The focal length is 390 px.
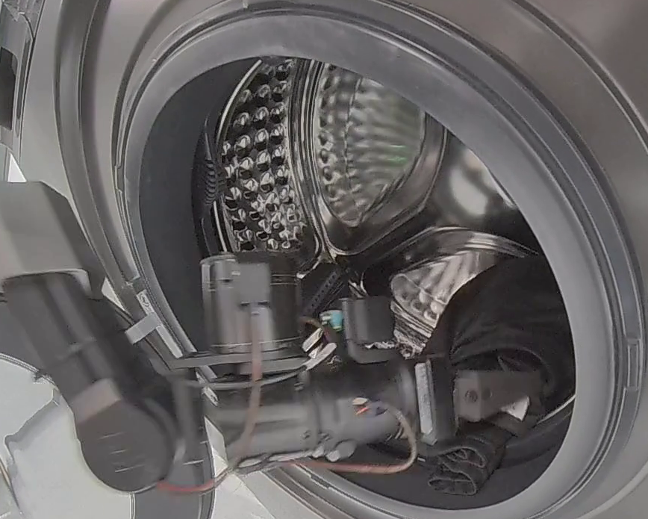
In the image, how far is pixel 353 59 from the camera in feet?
0.392

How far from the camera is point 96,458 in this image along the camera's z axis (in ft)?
0.575

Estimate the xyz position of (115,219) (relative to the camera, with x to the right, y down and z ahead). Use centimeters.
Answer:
(-16.1, -3.8, 29.6)

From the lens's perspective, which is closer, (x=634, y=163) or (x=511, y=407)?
(x=634, y=163)

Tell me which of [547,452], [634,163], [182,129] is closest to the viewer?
[634,163]

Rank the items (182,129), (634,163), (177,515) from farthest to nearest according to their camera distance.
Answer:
(177,515)
(182,129)
(634,163)

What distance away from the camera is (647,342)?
0.095m

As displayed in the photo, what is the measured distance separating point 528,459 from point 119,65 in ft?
1.042

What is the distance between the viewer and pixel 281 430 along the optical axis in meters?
0.194

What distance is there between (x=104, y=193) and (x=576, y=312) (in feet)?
1.009

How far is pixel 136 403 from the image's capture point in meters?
0.181

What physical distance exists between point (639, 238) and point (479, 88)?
2.34 inches

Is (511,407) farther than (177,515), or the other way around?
(177,515)

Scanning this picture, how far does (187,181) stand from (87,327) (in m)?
0.124

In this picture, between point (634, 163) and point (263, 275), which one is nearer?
point (634, 163)

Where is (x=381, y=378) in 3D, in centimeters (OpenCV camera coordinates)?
(3.3, 6.6, 21.2)

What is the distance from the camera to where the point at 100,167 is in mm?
267

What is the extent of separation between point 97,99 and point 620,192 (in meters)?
0.267

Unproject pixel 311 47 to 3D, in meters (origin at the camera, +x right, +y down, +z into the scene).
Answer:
(-0.005, -0.069, 0.126)

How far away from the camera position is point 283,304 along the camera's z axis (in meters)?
0.214

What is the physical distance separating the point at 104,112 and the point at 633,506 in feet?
1.152

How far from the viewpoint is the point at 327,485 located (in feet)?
0.993

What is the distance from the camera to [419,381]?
204 millimetres
